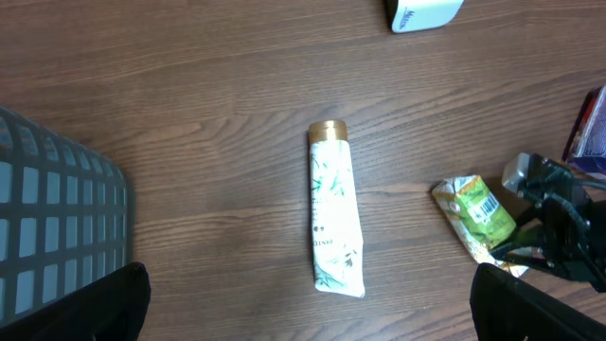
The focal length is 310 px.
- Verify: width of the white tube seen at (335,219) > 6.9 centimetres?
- no
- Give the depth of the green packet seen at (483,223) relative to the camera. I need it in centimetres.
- 34.7 centimetres, roughly.
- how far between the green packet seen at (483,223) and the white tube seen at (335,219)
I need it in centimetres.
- About 16.7 centimetres apart.
